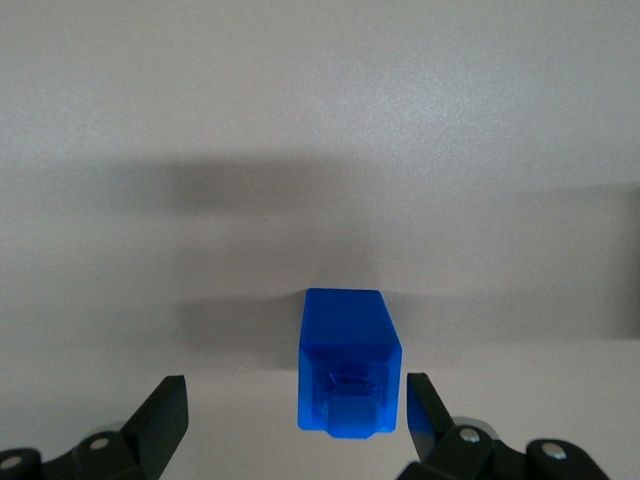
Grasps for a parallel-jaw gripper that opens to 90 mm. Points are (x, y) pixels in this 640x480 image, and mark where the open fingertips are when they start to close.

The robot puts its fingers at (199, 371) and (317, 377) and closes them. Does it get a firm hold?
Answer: No

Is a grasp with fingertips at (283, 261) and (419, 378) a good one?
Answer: No

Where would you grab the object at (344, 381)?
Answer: [[276, 366], [414, 369]]

